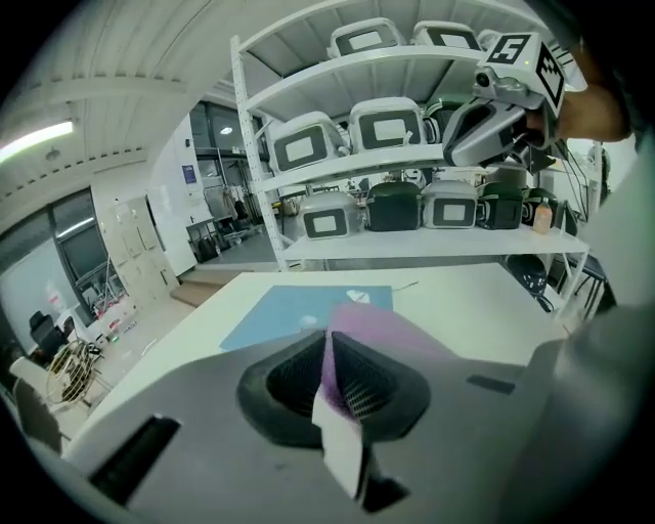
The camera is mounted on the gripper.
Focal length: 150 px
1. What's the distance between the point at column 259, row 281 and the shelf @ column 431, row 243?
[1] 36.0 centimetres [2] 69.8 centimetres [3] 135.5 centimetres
[2]
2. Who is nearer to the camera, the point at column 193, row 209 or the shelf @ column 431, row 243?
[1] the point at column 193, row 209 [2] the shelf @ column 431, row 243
[2]
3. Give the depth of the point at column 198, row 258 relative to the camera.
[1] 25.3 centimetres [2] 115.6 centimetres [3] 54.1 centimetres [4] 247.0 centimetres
[4]
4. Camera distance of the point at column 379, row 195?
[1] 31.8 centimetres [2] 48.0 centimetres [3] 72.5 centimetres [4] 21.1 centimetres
[3]
